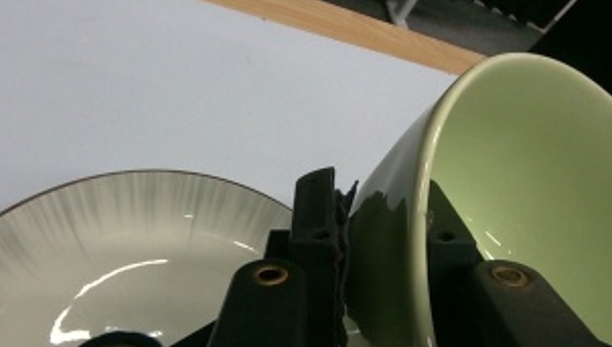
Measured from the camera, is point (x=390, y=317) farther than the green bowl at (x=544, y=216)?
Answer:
no
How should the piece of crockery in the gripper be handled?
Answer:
Gently, with a steady grip
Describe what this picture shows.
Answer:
A black gripper holds the side of a light green bowl beside a pale plate with a thin dark rim, over a white surface with a wooden edge.
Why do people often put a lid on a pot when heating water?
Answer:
A lid keeps heat in, so the water boils sooner.
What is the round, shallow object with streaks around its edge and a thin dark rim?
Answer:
A plate
